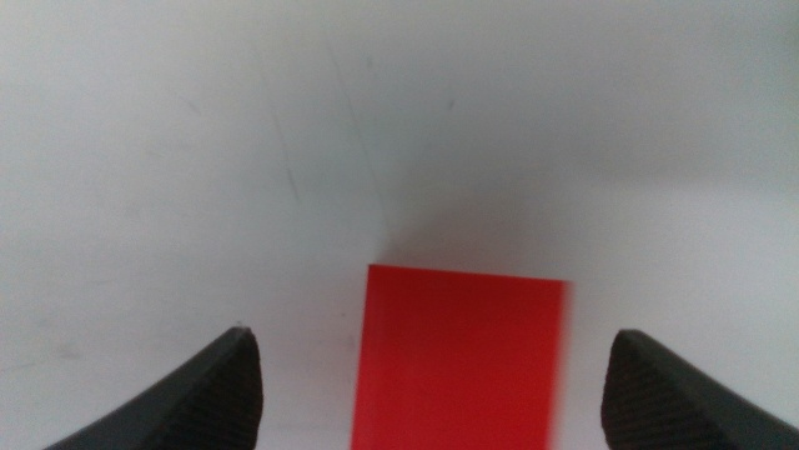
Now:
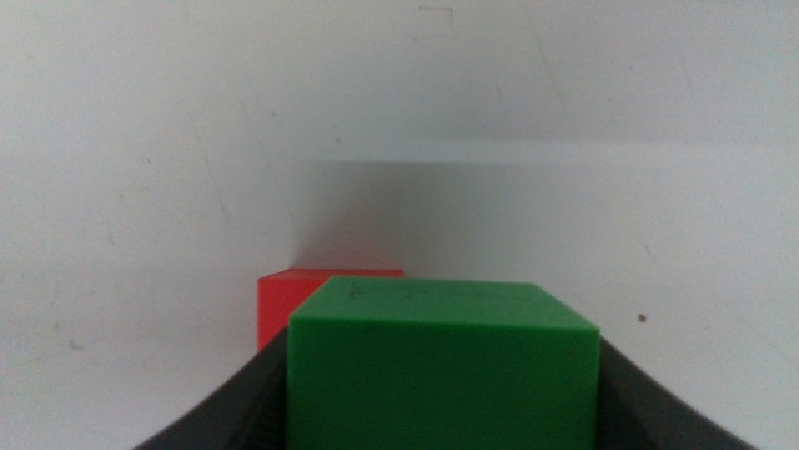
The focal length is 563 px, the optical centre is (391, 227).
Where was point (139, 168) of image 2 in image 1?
[182, 118]
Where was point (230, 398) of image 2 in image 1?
on the gripper
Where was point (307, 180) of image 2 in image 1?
[404, 153]
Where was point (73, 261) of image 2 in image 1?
[77, 236]
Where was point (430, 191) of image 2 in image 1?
[561, 181]
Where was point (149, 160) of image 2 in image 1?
[197, 109]
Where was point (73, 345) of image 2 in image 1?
[63, 353]
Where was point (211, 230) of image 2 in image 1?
[272, 208]
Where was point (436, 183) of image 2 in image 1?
[569, 170]
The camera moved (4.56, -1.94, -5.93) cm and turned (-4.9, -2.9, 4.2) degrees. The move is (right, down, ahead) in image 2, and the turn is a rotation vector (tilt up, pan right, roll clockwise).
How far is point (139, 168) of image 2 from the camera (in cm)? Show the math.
Same point in image 1: (182, 118)
Lens distortion: small
Without the rotation = (182, 118) rotated by (4.9, 2.9, -4.2) degrees = (201, 84)
Disparity in y = 84 − 168 = -84 px
Pixels from centre = 84 − 227 = -143 px
Depth = (focal length × move down − pixels from centre × move ahead) / disparity = (563 × (-1.94) − (-143) × (-5.93)) / (-84) = (-1092.22 − 847.99) / (-84) = -1940.21 / (-84) = 23.1 cm
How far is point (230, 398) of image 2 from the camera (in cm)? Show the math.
Same point in image 1: it moves with the camera, so can't triangulate
Depth ≈ 8.7 cm
